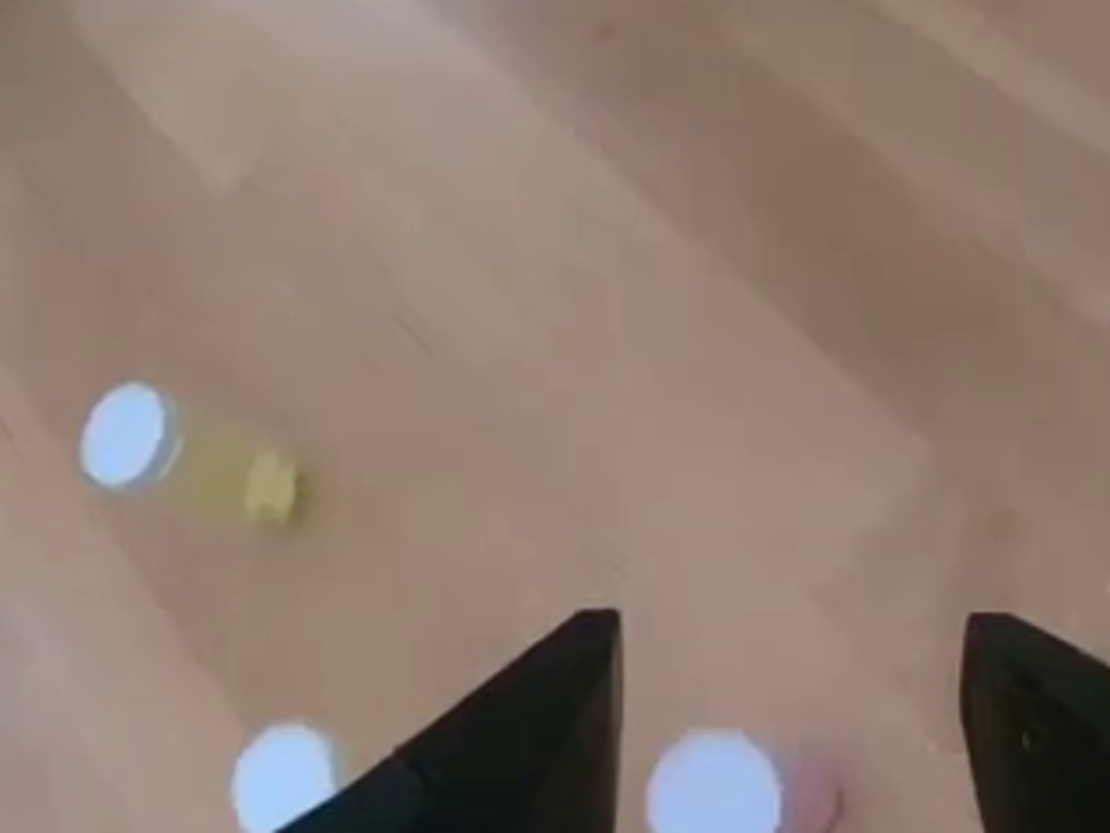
What's the span of the yellowish bottle @ column 162, row 449 along its longest direction?
A: 0.60 meters B: 0.13 meters C: 0.28 meters D: 0.06 meters

D: 0.06 meters

Planning a pinch grasp on the yellowish bottle @ column 162, row 449: how wide is it? A rough figure will do.

0.02 meters

